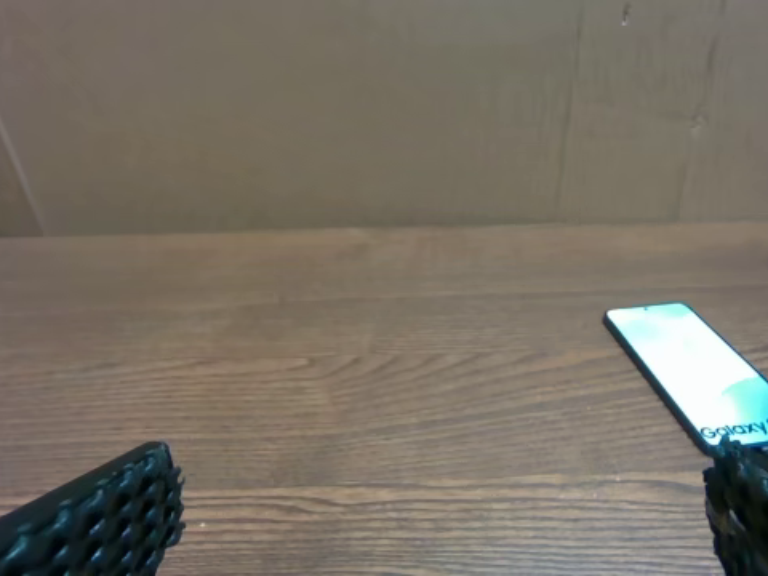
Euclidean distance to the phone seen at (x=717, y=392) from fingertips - 321 millimeters
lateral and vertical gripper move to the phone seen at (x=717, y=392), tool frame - right 195 millimeters, down 143 millimeters
